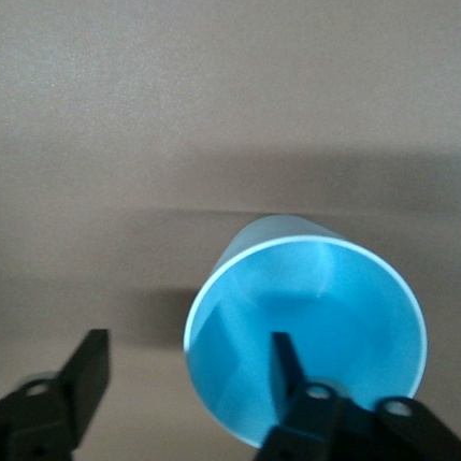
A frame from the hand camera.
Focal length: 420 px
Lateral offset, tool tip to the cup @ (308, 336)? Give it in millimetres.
Right by 55mm.
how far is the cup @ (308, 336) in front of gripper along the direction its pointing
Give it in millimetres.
About 33mm.
